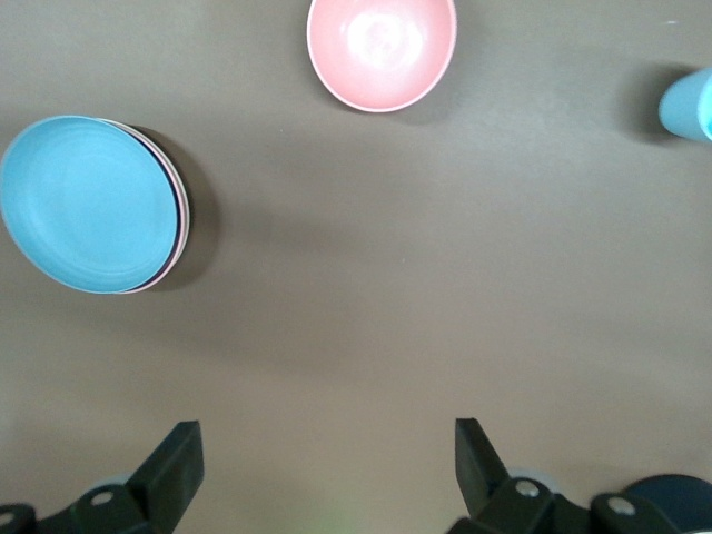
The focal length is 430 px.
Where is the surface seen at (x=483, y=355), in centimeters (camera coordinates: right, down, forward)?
(15.4, 10.7, 53.2)

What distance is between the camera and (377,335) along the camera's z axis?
1.768ft

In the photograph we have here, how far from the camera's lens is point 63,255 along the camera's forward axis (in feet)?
1.657

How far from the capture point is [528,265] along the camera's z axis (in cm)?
49.4

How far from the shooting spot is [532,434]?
1.843 ft

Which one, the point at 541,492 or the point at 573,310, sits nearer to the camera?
the point at 541,492

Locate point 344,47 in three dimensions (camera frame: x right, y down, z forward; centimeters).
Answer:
(-1.4, -22.1, 42.8)

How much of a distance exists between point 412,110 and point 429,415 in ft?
1.246

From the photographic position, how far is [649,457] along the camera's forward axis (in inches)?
21.90

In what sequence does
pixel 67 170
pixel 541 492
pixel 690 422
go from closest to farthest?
1. pixel 541 492
2. pixel 67 170
3. pixel 690 422

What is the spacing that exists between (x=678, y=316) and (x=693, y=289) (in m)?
0.035

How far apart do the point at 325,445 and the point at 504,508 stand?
0.544m

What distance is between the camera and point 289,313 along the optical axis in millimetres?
544

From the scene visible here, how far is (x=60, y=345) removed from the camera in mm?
591

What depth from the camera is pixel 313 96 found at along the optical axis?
0.464 meters

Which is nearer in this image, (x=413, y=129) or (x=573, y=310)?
(x=413, y=129)

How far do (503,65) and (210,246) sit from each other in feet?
1.269
